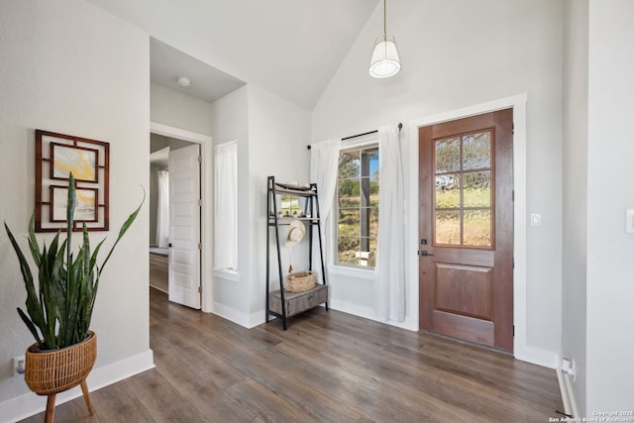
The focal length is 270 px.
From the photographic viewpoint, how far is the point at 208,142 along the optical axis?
3465mm

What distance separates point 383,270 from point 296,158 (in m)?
1.84

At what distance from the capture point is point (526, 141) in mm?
2258

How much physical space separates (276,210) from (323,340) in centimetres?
147

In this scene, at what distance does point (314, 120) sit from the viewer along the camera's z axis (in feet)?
12.4

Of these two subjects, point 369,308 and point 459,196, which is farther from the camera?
point 369,308

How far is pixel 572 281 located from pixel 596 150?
928 millimetres

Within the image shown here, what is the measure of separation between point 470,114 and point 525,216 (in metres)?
1.05

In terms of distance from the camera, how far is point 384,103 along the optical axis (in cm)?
309

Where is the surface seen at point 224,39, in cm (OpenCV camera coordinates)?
(-89, -165, 254)

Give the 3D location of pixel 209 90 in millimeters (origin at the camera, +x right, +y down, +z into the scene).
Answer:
(-1291, -1452, 3188)

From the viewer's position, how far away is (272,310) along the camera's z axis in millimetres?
3068

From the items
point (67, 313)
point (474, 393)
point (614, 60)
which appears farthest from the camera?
point (474, 393)

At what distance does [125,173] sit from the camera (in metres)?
2.08

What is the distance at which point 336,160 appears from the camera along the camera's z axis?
3.41 m

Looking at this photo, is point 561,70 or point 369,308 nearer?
point 561,70

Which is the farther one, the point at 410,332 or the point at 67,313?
the point at 410,332

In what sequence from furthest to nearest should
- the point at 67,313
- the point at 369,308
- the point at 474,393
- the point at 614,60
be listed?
the point at 369,308
the point at 474,393
the point at 67,313
the point at 614,60

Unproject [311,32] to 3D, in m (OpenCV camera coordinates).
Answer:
(-0.06, -1.98, 2.92)

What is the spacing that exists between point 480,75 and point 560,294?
2.02 meters

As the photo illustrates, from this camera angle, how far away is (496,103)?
2.38 meters

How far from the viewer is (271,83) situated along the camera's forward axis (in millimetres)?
3186

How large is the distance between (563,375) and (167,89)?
4593mm
